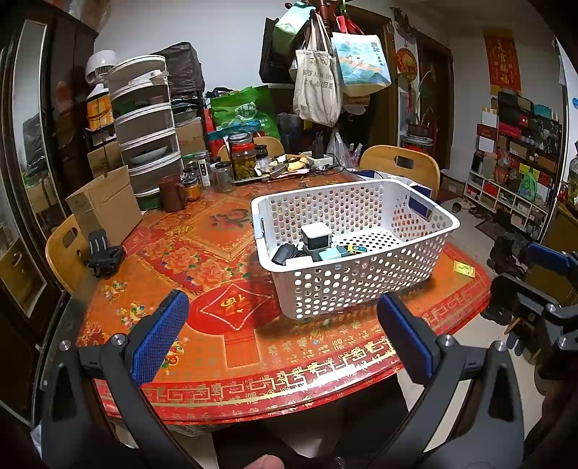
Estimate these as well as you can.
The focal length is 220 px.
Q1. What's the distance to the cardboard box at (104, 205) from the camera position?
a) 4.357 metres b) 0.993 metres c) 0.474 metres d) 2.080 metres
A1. c

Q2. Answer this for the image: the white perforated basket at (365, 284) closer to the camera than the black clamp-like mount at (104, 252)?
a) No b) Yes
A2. b

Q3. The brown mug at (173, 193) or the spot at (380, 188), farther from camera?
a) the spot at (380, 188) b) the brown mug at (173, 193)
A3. b

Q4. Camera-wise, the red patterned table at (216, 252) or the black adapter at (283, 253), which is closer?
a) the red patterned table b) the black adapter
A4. b

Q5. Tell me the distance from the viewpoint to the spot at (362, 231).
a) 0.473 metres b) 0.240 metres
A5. a

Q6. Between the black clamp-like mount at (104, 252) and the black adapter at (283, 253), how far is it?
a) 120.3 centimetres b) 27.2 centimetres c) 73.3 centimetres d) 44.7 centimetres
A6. d

